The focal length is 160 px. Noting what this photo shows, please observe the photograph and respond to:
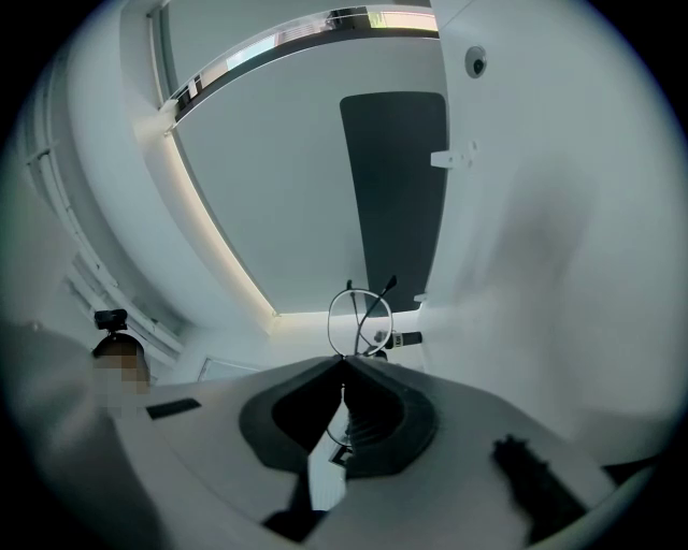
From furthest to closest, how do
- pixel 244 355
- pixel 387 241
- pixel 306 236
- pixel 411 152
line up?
pixel 244 355 > pixel 306 236 > pixel 387 241 > pixel 411 152

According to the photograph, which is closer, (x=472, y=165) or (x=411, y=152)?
(x=472, y=165)

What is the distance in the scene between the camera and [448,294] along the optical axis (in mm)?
465

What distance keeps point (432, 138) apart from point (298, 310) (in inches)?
46.40

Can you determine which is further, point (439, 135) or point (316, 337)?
point (316, 337)

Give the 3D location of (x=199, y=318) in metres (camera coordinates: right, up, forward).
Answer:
(-1.310, -0.397, 1.133)

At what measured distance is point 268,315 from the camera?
114.9 centimetres

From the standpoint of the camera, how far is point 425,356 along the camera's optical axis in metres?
0.731

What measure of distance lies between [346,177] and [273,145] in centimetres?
28.8

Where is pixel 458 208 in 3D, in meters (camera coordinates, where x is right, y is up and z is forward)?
(0.283, 0.165, 0.344)

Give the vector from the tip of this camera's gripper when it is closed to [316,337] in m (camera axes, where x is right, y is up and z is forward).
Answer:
(-0.190, -0.376, 0.933)

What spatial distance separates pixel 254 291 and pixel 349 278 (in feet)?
2.217

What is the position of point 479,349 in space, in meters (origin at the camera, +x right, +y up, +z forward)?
(0.320, -0.181, 0.302)

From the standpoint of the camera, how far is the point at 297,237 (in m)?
0.720

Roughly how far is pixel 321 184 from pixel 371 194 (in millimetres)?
252

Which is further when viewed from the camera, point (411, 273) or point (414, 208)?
point (411, 273)

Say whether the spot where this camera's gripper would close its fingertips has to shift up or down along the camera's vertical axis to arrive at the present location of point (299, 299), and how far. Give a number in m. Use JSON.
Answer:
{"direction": "down", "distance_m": 0.112}

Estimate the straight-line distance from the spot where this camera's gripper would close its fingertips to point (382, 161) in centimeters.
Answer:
40.8

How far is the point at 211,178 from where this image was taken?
51.5 centimetres

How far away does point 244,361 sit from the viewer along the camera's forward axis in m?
0.998

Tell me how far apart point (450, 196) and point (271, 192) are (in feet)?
2.049

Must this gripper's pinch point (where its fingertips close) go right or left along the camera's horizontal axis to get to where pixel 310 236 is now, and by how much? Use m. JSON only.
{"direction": "left", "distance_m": 0.155}

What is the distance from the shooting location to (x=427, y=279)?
0.614m

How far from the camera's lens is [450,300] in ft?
1.483

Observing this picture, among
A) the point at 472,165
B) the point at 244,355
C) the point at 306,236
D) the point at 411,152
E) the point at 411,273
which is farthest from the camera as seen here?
the point at 244,355

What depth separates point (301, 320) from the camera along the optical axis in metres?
1.153

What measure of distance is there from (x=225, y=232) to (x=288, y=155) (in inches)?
20.27
